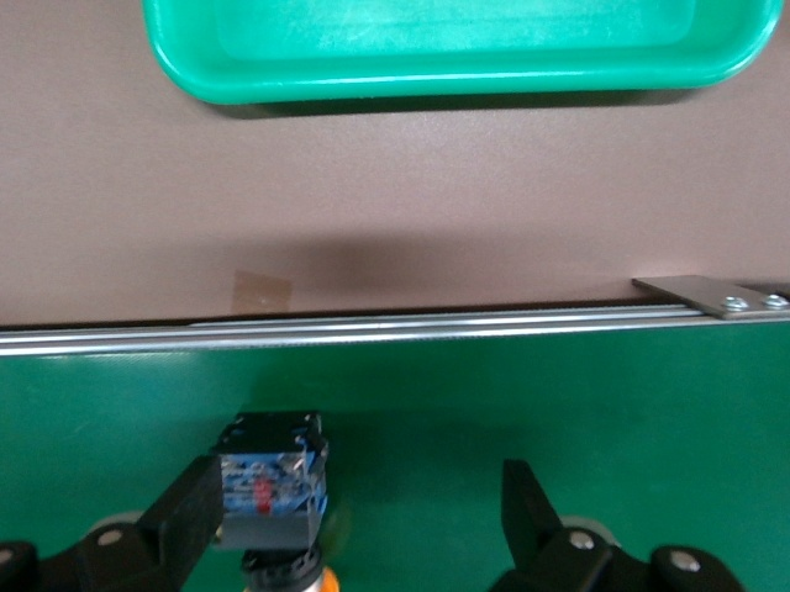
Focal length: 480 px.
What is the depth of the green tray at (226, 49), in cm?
19.4
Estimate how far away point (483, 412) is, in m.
0.220
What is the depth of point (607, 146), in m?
0.223
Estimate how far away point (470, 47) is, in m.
0.213
